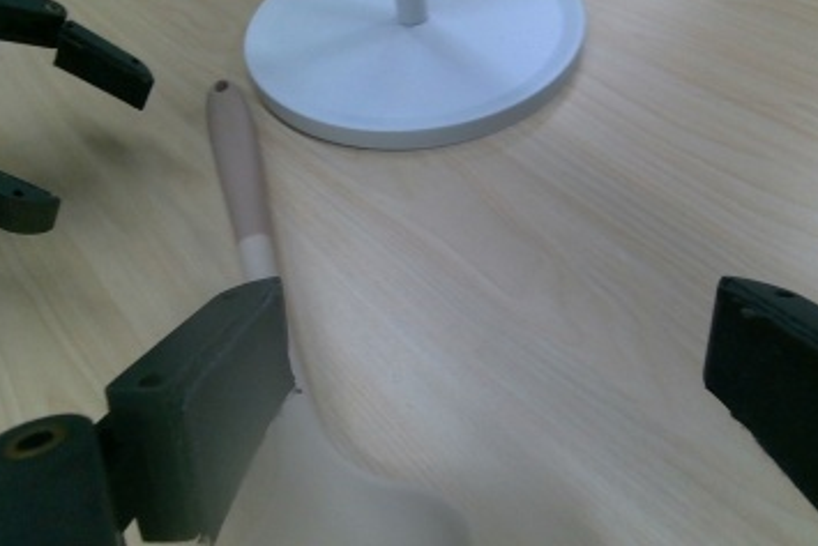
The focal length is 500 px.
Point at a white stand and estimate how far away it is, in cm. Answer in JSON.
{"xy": [420, 79], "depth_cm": 27.6}
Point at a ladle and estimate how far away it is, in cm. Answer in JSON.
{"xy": [314, 503], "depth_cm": 17.0}
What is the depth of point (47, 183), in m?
0.264
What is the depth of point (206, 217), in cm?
24.4
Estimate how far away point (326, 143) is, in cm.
26.8
